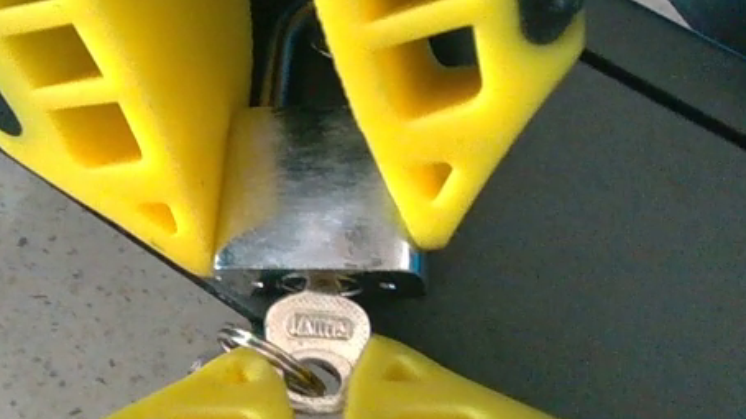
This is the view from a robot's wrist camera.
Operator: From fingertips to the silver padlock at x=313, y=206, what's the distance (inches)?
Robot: 1.0
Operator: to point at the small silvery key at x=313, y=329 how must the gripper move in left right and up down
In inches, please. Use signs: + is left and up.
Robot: [0.0, 0.3]
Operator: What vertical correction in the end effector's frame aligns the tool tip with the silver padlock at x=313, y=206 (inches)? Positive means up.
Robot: 1.0
